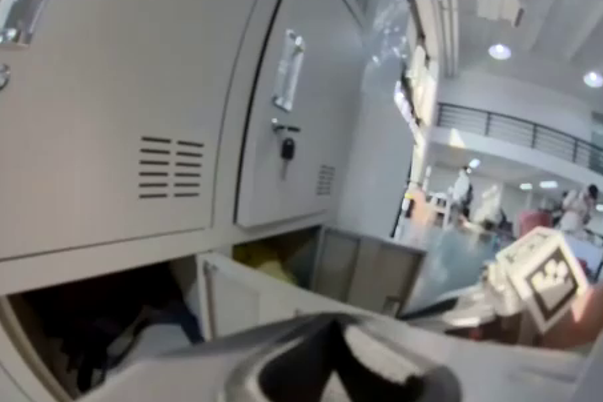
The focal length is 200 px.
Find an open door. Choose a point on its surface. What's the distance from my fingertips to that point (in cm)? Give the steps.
Where the fingertips would meet: pixel (345, 308), depth: about 11.0 cm
Open door: pixel (364, 268), depth: about 46.8 cm
Ahead = object depth - fingertip depth = 46.8 - 11.0 = 35.8 cm
Right of the fingertips: about 6.9 cm
Down from the fingertips: about 7.2 cm
Distance = sqrt(ahead^2 + right^2 + down^2) = sqrt(35.8^2 + 6.9^2 + 7.2^2) = 37.2 cm
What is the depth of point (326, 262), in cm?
49.6
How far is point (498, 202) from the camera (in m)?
4.504
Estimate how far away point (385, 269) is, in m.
0.454
